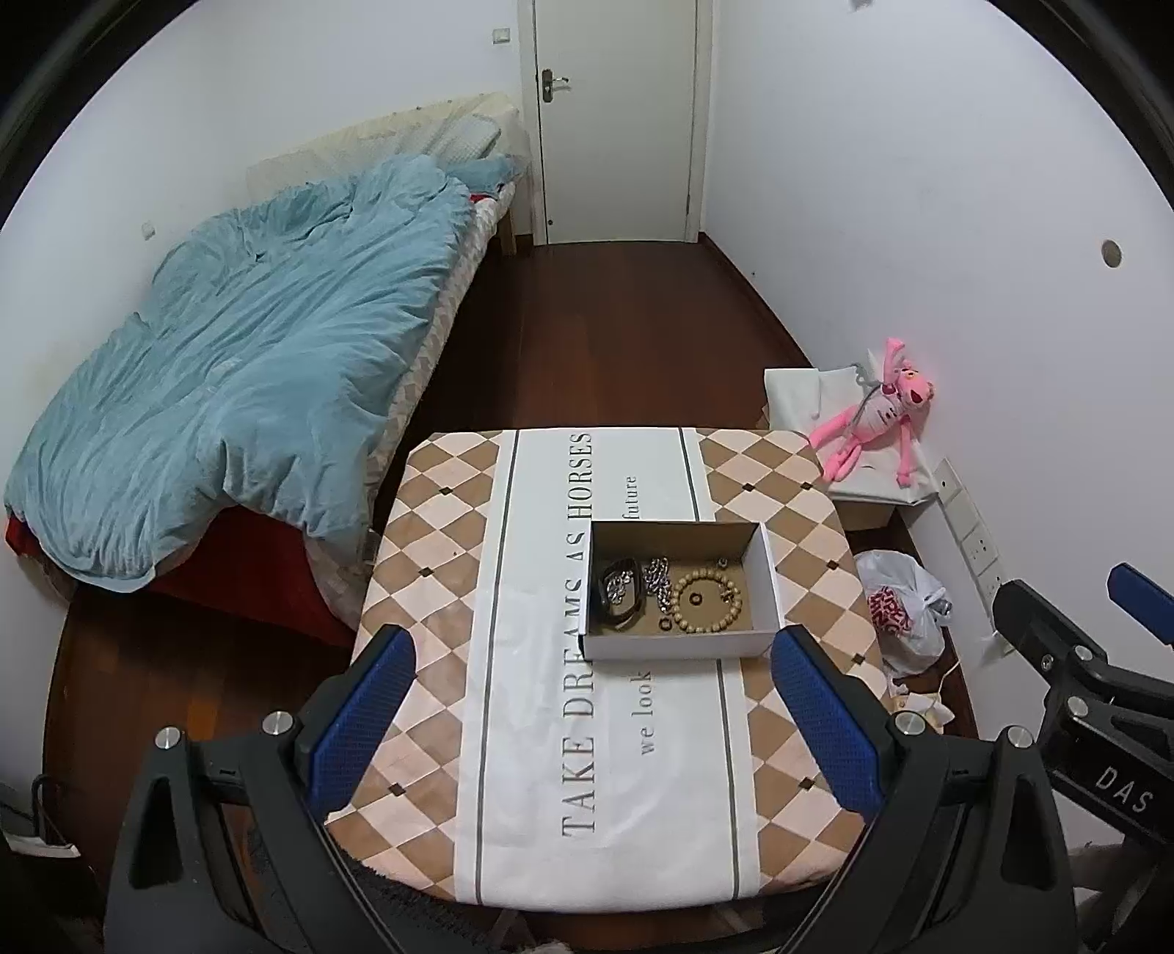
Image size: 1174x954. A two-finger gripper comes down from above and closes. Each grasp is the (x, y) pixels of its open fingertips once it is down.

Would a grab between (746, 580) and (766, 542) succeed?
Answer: No

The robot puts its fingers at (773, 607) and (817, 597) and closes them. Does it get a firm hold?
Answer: No

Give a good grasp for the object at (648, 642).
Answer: [[671, 629], [674, 669]]

